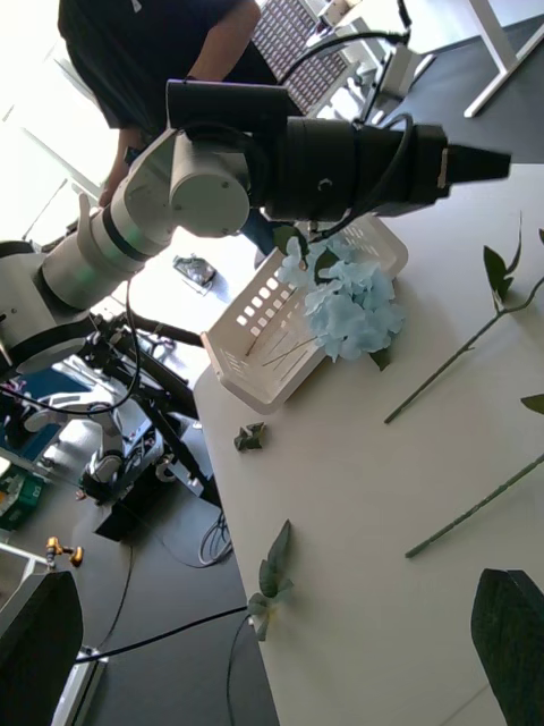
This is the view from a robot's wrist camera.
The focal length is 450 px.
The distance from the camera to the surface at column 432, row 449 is 51.3 cm.
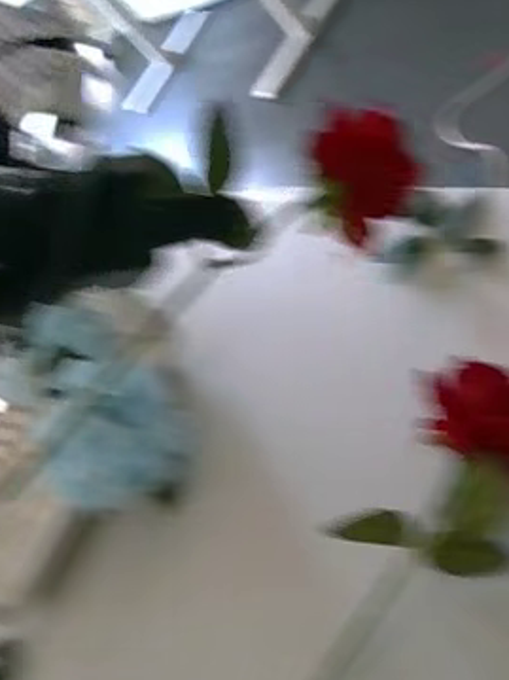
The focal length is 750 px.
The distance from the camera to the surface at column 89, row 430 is 67.2 cm.
